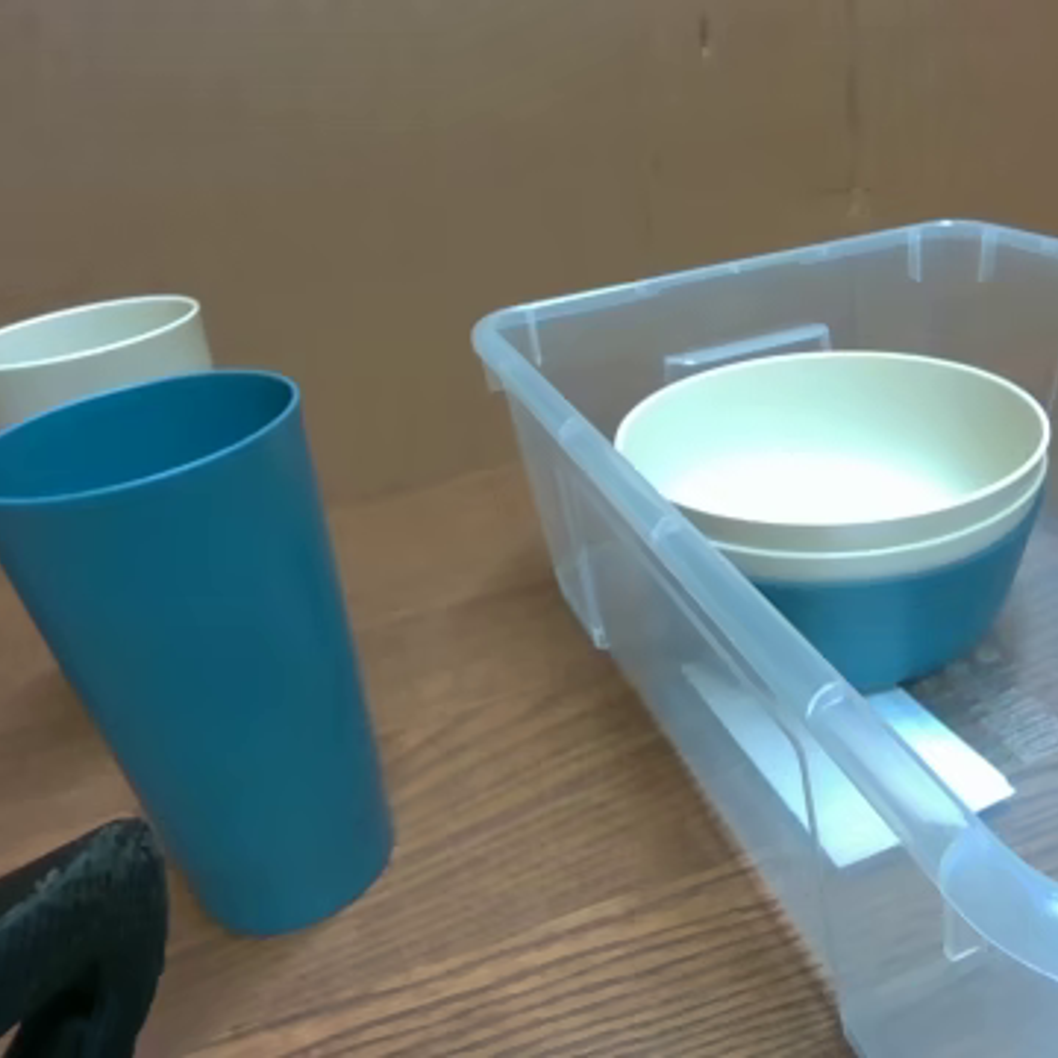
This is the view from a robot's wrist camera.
Gust hitting the dark blue tall cup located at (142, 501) on its outward-facing side: would it move right or left in the photo? Answer: right
If this photo were printed as a transparency, would the blue bowl located at (891, 627) appear on the left or right when viewed face-down? Answer: left
